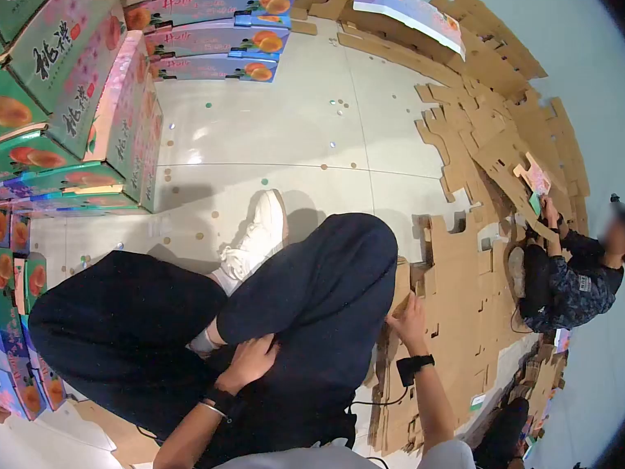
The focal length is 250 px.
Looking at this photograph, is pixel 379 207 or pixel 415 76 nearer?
pixel 379 207

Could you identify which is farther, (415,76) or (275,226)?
(415,76)

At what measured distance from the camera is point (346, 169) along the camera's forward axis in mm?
642

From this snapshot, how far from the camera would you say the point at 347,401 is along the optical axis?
0.438 metres

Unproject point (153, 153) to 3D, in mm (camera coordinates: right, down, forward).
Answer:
(-342, -175, 444)

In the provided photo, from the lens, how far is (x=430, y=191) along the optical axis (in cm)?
74.2

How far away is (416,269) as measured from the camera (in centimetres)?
65.4

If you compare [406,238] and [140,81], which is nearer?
[140,81]

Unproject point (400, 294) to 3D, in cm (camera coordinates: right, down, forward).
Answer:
(22.6, 15.3, 60.1)

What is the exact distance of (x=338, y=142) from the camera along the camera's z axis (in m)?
0.645

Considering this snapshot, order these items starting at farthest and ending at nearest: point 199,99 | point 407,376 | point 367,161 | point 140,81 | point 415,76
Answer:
1. point 415,76
2. point 367,161
3. point 199,99
4. point 407,376
5. point 140,81

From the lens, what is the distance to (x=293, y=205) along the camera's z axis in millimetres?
586

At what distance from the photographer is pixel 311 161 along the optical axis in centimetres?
61.0

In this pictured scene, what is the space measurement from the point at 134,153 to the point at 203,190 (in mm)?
195

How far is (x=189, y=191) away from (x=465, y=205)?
89.9cm

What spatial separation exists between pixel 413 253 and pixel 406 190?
18.7cm

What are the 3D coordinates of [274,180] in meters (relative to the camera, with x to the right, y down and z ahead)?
(-0.088, -0.126, 0.573)

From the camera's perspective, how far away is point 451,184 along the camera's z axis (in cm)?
78.8

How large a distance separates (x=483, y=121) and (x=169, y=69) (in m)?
1.322

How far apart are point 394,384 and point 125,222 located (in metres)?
0.771

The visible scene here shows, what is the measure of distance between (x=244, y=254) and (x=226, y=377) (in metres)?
0.231

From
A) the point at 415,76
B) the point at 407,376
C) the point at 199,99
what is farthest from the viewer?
the point at 415,76

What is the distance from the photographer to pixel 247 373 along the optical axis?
1.236 feet
